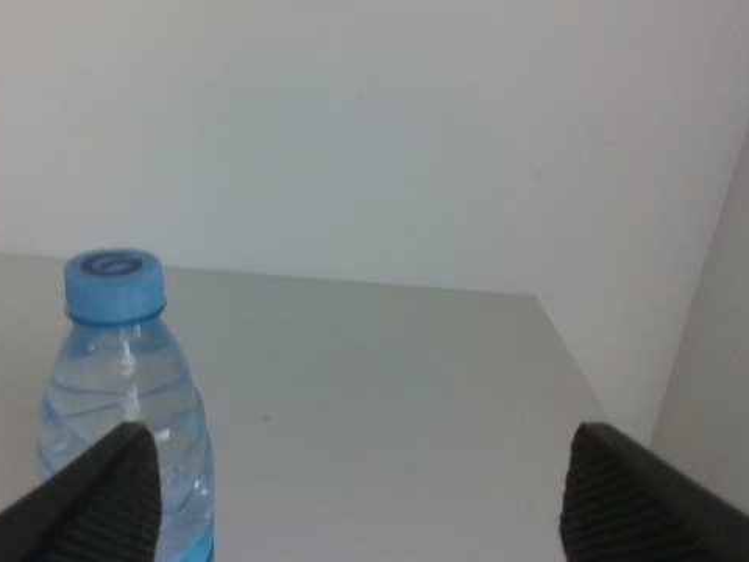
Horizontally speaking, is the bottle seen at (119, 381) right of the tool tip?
no
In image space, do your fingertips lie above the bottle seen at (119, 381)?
no
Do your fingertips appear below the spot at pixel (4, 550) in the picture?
no
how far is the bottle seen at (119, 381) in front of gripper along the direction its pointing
around 0.106 meters
